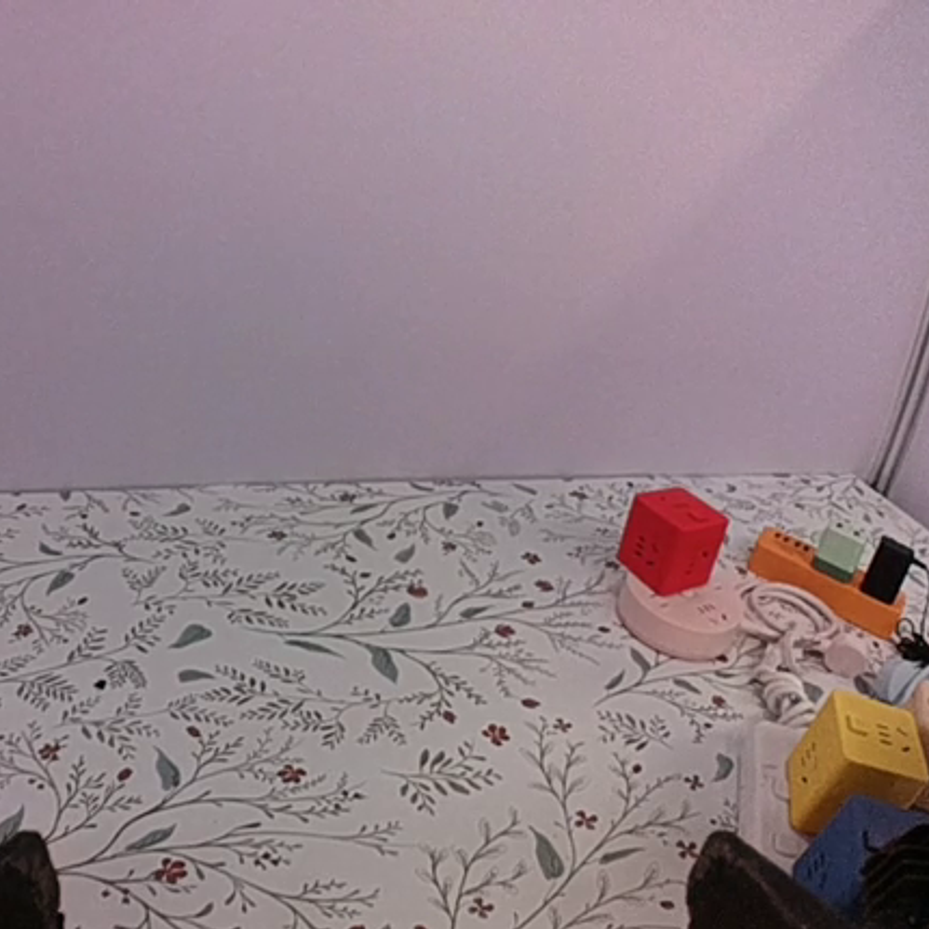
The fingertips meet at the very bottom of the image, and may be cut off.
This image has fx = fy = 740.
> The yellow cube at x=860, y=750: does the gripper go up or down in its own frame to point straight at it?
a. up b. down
b
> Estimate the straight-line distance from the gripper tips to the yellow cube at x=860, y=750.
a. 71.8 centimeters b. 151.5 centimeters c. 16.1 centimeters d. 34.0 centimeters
d
